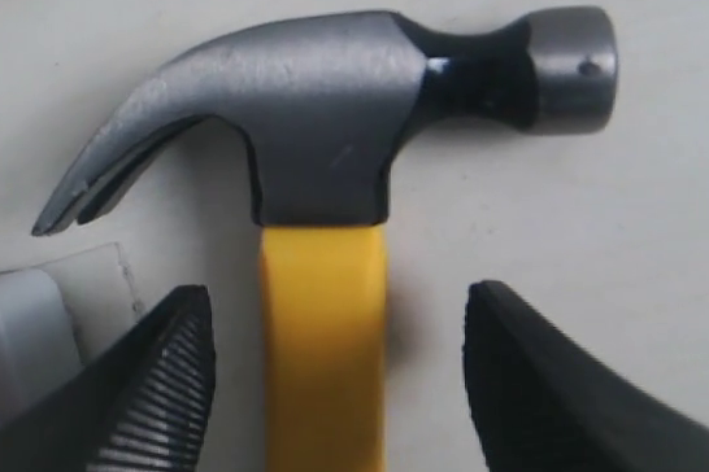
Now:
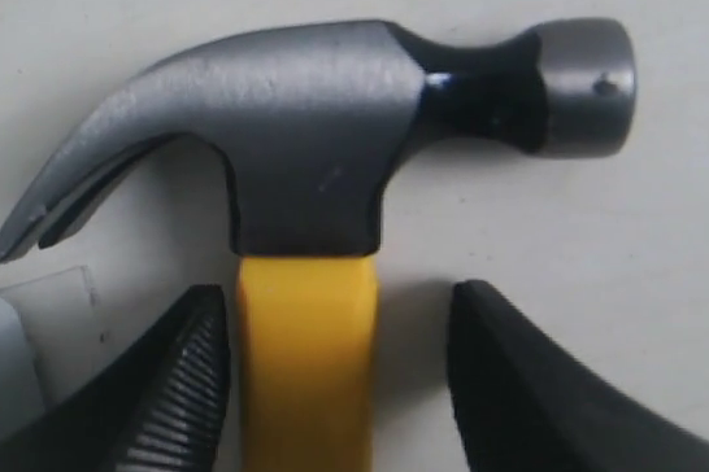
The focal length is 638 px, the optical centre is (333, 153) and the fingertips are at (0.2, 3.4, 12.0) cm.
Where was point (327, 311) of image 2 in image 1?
[341, 272]
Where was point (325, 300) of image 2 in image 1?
[339, 262]
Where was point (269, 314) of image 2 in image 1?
[289, 280]
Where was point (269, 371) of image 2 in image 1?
[289, 334]
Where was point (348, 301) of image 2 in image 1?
[360, 267]
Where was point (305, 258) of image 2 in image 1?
[321, 225]
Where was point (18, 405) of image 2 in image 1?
[59, 367]
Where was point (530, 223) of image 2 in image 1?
[525, 197]
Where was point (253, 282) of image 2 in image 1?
[274, 250]
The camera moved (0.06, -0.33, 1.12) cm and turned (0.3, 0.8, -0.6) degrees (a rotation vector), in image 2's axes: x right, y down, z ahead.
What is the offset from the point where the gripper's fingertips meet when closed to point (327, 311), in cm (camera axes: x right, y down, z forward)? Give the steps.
Match in image 1: (341, 272)
Lens distortion: small
Without the rotation = (341, 272) rotated by (-0.3, -0.8, 0.6) degrees = (331, 275)
Disparity in y = 275 - 311 = -36 px
Pixels from centre = 275 - 153 = 122 px
Depth = (focal length × move down - pixels from centre × move ahead) / disparity = (638 × (-0.33) - 122 × 1.12) / (-36) = (-210.54 - 136.64) / (-36) = -347.18 / (-36) = 9.6 cm
Right of the camera = (x - centre x) × depth / focal length = (327 - 333) × 9.6 / 638 = -0.1 cm
Down from the camera = (y - centre y) × depth / focal length = (311 - 153) × 9.6 / 638 = 2.4 cm
Offset = (right, down, depth) - fingertips = (-0.1, 2.4, 9.6) - (0.2, 3.4, 12.0) = (-0.3, -1.0, -2.4) cm
If I closed now, would that point be between the fingertips? maybe
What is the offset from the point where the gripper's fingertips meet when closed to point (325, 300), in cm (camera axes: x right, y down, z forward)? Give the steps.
Match in image 1: (339, 262)
Lens distortion: small
Without the rotation = (339, 262) rotated by (-0.3, -0.8, 0.6) degrees = (329, 265)
Disparity in y = 265 - 300 = -35 px
Pixels from centre = 265 - 153 = 112 px
Depth = (focal length × move down - pixels from centre × move ahead) / disparity = (638 × (-0.33) - 112 × 1.12) / (-35) = (-210.54 - 125.44) / (-35) = -335.98 / (-35) = 9.6 cm
Right of the camera = (x - centre x) × depth / focal length = (325 - 333) × 9.6 / 638 = -0.1 cm
Down from the camera = (y - centre y) × depth / focal length = (300 - 153) × 9.6 / 638 = 2.2 cm
Offset = (right, down, depth) - fingertips = (-0.1, 2.2, 9.6) - (0.2, 3.4, 12.0) = (-0.3, -1.2, -2.4) cm
If I closed now, would that point be between the fingertips? no
